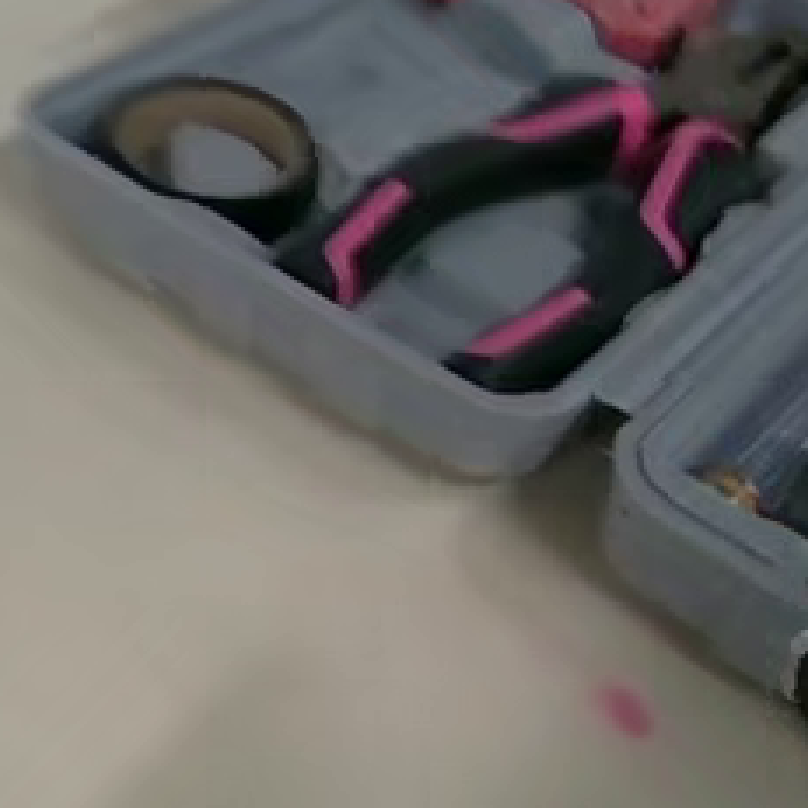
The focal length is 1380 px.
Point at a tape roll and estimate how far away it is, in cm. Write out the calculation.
Location: (141, 127)
Opposite edges: (119, 101), (316, 190)
Size in pixels = sqrt((316 - 119)**2 + (190 - 101)**2) = 216 px
Actual size ~ 4.0 cm
Distance from the camera = focal length * actual size / size in pixels = 1380 * 4.0 / 216 = 25.6 cm
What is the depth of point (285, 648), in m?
0.187
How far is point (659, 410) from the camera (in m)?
0.207
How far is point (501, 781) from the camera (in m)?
0.179
